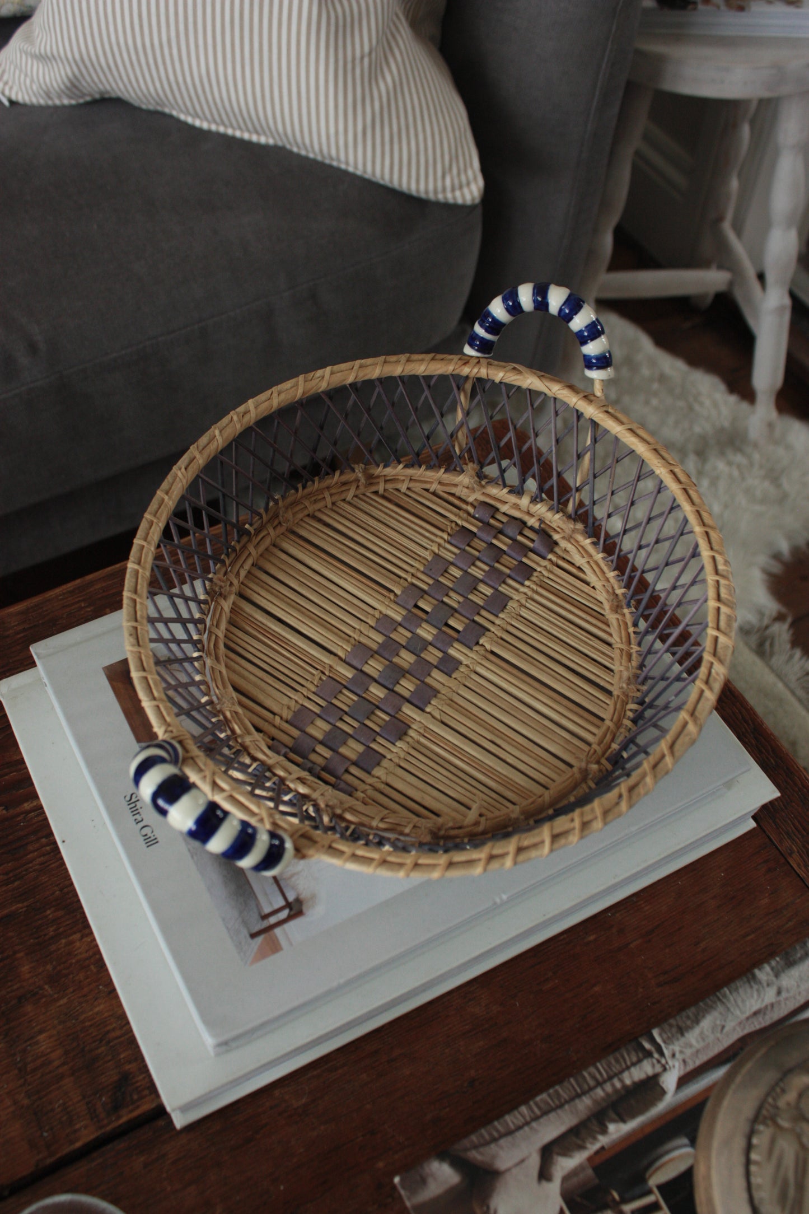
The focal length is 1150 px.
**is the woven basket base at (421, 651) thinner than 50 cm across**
Yes.

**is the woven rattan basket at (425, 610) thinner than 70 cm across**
Yes.

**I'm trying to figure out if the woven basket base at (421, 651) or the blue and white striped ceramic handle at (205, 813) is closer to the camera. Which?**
blue and white striped ceramic handle

